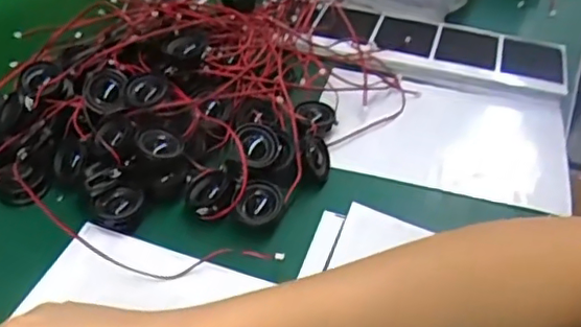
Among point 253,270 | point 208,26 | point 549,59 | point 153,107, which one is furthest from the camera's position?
point 549,59

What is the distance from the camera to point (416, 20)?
56.0 centimetres

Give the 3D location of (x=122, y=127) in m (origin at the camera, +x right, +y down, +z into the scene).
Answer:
(-0.106, -0.023, 0.385)

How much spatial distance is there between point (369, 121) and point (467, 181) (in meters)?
0.142

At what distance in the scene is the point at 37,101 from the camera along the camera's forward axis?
401 mm

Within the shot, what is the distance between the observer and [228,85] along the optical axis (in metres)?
0.413

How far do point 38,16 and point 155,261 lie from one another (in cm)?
76.7

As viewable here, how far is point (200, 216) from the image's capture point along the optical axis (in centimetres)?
36.8

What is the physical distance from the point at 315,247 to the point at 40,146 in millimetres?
185

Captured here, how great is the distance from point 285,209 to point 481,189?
0.242 metres

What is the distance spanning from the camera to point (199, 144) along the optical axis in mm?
402

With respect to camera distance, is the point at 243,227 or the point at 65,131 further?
the point at 65,131

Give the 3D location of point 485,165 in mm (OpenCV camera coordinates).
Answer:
(168, 2, 530)

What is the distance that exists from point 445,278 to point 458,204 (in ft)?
0.438

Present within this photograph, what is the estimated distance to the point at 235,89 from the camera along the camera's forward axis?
418 mm

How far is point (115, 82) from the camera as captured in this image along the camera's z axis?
414 mm

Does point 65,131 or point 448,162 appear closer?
point 65,131

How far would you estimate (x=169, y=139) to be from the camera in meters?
0.388

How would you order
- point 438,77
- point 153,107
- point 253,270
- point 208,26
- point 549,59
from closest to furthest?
point 253,270 < point 153,107 < point 208,26 < point 438,77 < point 549,59

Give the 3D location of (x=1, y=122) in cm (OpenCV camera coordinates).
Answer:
(-19.0, -2.7, 39.9)

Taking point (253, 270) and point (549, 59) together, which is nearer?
point (253, 270)

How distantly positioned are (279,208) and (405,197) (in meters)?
0.088

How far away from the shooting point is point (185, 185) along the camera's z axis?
385 mm
